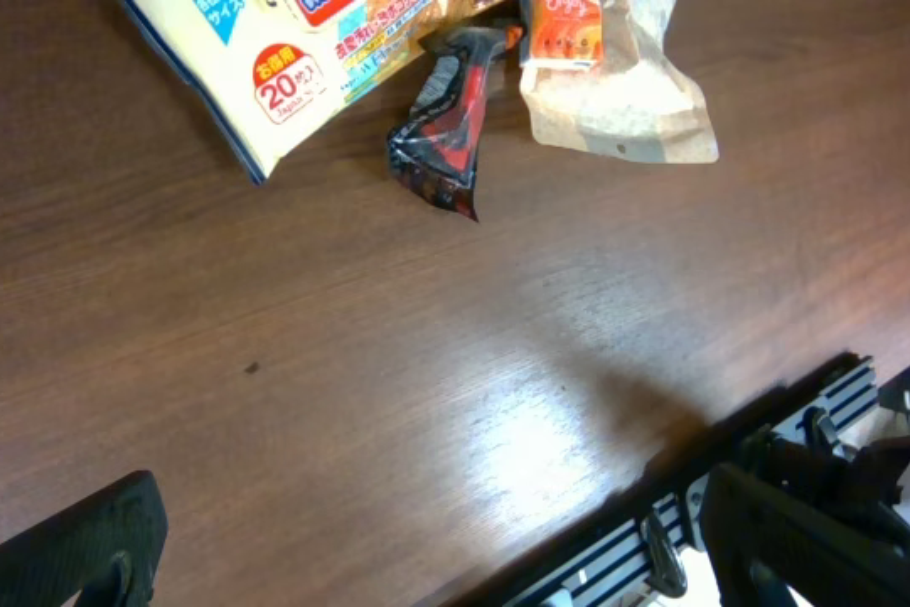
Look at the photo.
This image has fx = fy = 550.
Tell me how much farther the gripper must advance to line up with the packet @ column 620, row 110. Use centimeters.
34.0 centimeters

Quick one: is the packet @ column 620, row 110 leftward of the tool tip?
no

